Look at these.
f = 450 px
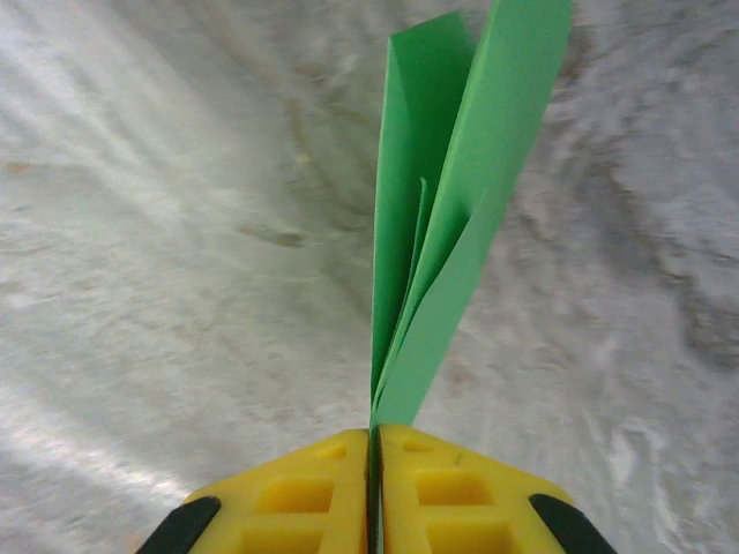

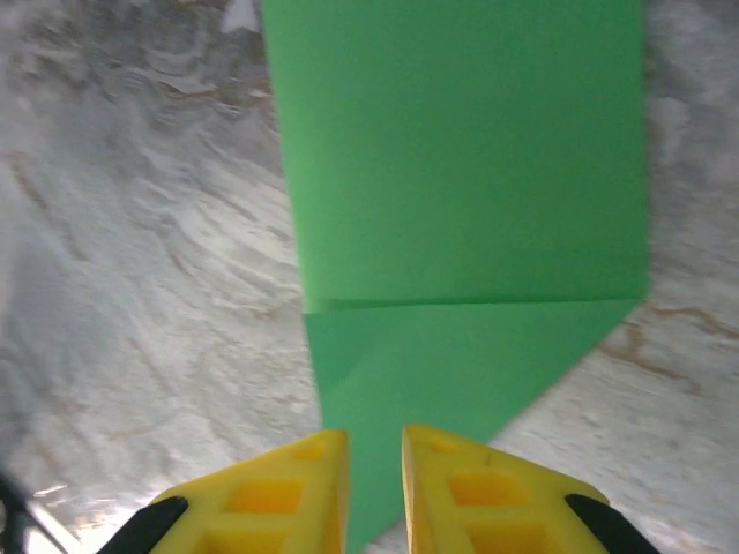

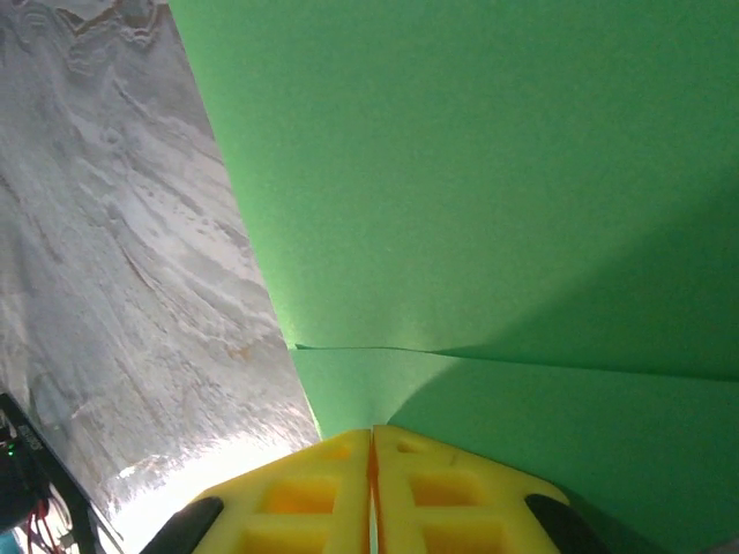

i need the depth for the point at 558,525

5.7 cm

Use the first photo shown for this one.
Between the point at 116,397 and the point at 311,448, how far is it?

9.8 cm

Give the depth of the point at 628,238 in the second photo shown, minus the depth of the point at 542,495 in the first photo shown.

5.4 cm

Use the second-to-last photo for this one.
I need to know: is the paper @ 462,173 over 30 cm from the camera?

nope

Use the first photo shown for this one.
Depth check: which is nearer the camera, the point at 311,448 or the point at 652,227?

the point at 311,448

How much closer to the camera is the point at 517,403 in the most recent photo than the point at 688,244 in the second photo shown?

4.2 cm

